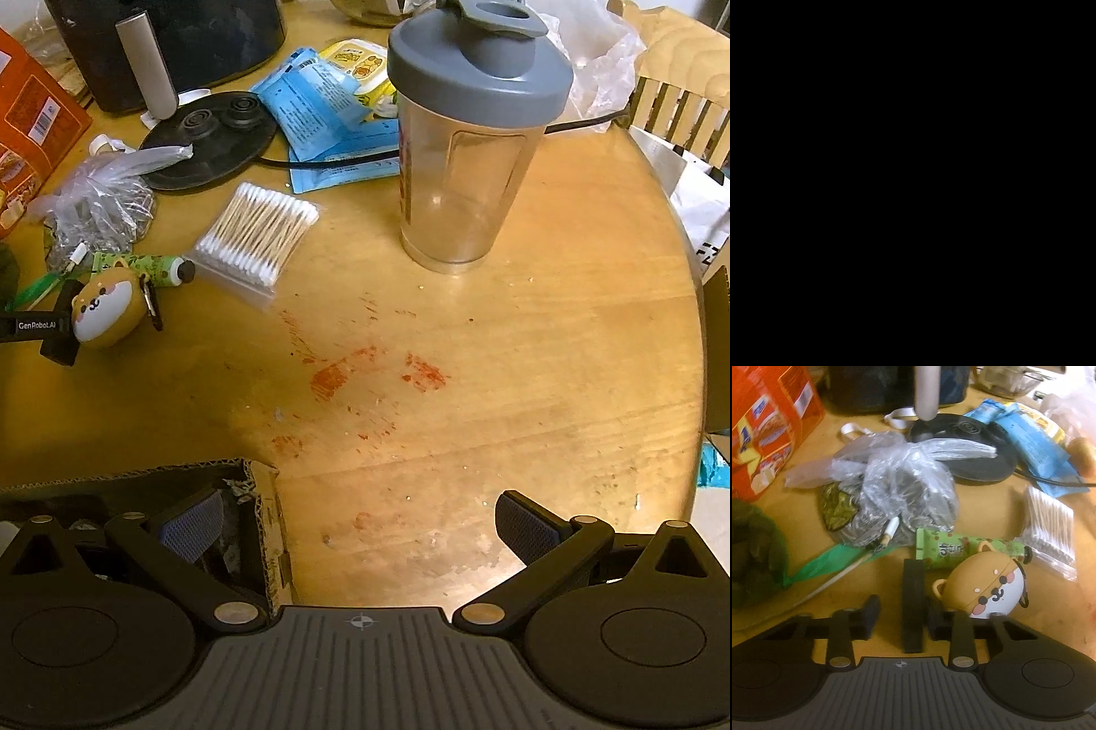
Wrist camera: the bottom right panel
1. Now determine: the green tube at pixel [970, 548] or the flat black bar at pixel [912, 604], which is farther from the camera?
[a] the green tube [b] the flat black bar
a
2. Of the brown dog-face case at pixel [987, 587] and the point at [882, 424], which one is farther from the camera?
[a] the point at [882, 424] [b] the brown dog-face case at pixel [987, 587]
a
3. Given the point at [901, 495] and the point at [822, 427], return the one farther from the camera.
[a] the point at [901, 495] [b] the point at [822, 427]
b
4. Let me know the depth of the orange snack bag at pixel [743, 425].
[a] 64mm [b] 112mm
b
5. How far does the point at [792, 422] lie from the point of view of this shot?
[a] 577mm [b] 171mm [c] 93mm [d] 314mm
b
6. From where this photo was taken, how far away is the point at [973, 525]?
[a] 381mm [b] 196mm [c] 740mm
b
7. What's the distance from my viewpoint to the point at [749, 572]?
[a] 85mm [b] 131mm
b
